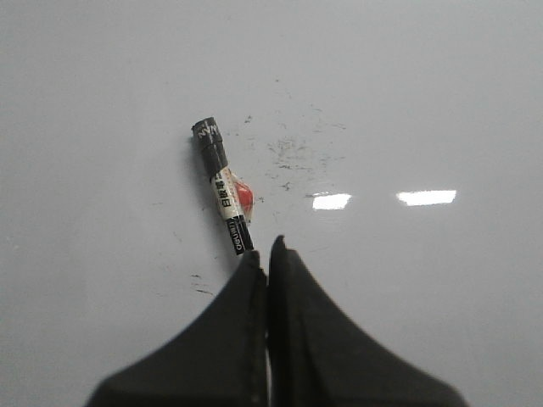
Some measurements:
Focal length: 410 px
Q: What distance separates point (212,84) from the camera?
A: 35.1 centimeters
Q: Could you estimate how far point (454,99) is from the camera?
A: 34.9 centimeters
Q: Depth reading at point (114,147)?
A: 34.7 centimeters
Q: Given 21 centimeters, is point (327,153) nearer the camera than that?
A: no
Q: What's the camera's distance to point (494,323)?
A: 33.2 centimeters
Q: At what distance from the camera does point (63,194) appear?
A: 34.5 centimeters
